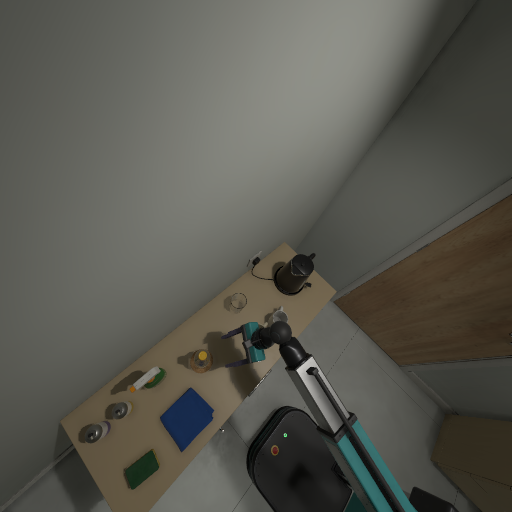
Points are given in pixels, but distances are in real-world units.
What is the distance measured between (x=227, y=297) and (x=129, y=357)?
494 millimetres

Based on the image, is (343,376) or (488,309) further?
(343,376)

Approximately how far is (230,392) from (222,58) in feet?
3.609

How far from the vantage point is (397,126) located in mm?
1107

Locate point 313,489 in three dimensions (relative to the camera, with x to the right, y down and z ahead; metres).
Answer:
(0.331, 1.343, 1.301)

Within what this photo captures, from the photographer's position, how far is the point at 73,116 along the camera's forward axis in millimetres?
212

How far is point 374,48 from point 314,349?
1.951 metres

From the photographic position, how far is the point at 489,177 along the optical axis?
3.207 ft

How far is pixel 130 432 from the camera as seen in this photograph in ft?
2.802

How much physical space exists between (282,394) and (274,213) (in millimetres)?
1512

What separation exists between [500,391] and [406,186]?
1.519 m

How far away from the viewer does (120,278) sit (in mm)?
456

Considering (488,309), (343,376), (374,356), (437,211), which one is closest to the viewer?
(437,211)

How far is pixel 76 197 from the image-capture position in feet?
0.887

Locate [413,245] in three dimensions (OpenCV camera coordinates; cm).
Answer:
(94.3, -6.3, 135.4)

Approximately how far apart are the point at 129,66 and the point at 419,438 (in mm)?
2689

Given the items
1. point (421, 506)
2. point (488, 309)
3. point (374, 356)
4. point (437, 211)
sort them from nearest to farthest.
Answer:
1. point (421, 506)
2. point (437, 211)
3. point (488, 309)
4. point (374, 356)

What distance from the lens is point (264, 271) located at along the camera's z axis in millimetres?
1312

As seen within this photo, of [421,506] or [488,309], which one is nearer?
[421,506]

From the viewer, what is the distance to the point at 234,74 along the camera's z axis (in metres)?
0.303

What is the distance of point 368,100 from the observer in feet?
2.363

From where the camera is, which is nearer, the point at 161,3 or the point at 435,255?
the point at 161,3

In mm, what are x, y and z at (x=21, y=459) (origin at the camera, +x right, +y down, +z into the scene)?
(-873, 758, 842)
